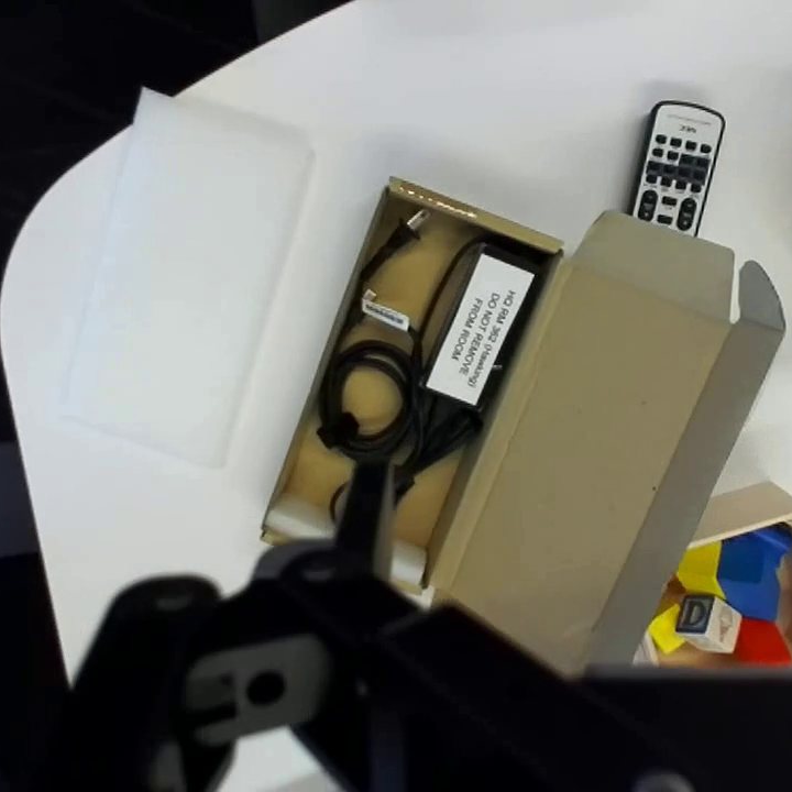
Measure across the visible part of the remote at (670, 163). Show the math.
True span ≈ 4.9 cm
Edge pixels: (640, 156), (710, 174)
Apparent span = sqrt((710 - 640)^2 + (174 - 156)^2) = 72 px
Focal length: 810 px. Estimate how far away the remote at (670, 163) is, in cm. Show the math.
Distance = focal length * true span / apparent span = 810 * 4.9 / 72 = 55.1 cm
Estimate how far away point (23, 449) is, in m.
0.59
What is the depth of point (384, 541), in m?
0.13
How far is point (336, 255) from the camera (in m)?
0.56
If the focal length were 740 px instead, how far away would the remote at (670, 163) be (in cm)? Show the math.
Distance = focal length * true span / apparent span = 740 * 4.9 / 72 = 50.4 cm
